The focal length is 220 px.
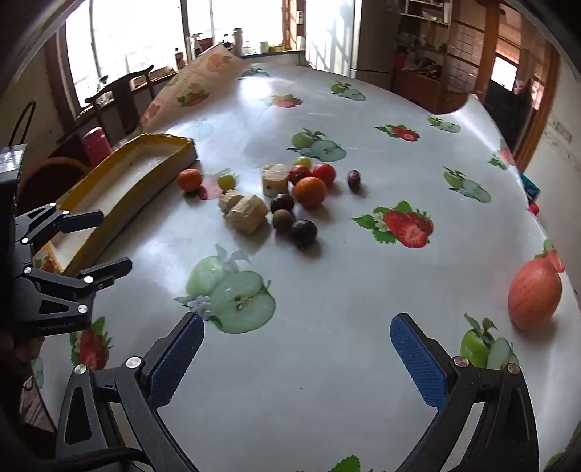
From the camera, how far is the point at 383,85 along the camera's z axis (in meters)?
1.360

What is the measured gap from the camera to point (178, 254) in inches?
8.55

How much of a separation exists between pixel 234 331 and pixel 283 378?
0.174ft

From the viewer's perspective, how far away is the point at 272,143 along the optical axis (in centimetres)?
33.5

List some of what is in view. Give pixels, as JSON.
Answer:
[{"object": "red apple", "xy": [534, 294]}]

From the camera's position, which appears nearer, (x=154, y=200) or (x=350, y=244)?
(x=350, y=244)

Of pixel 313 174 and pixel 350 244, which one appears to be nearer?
pixel 350 244

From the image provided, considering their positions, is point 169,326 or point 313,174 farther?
point 313,174

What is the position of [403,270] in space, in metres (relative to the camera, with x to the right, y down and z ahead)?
(0.100, 0.018, 0.191)

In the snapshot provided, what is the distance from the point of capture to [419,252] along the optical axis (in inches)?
7.92

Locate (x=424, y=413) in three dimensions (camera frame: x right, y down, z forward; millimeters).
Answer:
(94, 120, 111)

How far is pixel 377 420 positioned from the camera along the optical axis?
11.5cm

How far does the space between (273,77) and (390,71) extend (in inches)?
61.93

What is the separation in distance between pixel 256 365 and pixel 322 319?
0.062m

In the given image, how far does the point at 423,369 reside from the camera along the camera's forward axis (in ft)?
0.225

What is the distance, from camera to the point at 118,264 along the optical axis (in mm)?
141

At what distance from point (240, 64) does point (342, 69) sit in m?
1.160

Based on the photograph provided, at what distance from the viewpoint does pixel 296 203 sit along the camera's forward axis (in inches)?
10.12
